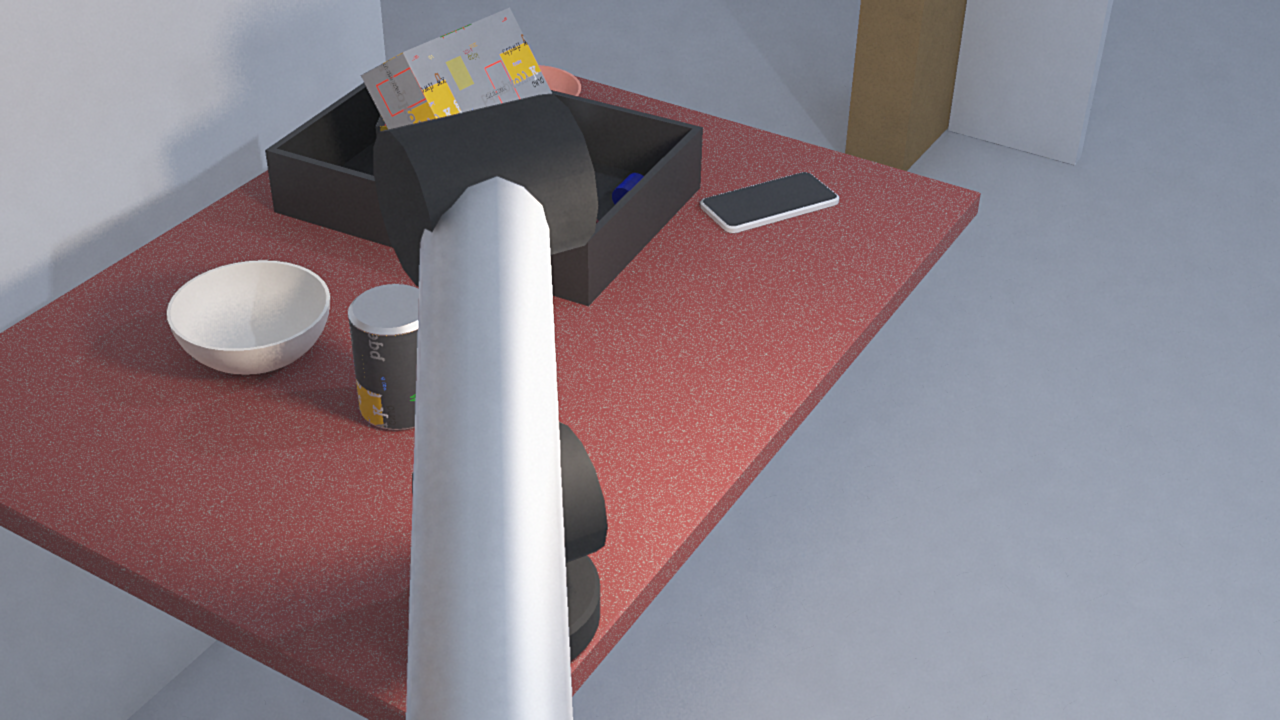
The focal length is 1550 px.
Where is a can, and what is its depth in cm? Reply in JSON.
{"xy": [386, 354], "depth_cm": 130.2}
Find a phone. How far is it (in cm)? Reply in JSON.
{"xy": [768, 202], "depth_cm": 166.2}
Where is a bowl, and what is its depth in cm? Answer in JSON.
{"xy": [250, 315], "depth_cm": 147.6}
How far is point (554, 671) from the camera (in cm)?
71.5
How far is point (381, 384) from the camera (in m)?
1.322
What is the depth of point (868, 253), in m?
1.598
